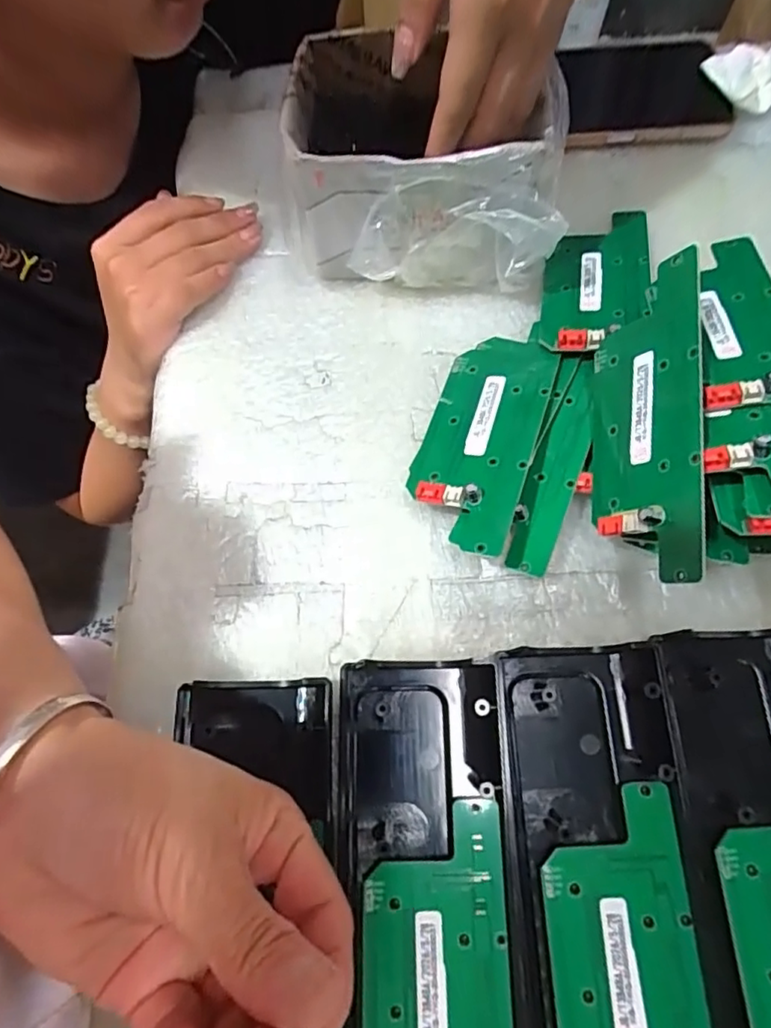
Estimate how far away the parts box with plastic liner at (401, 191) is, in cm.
30.6
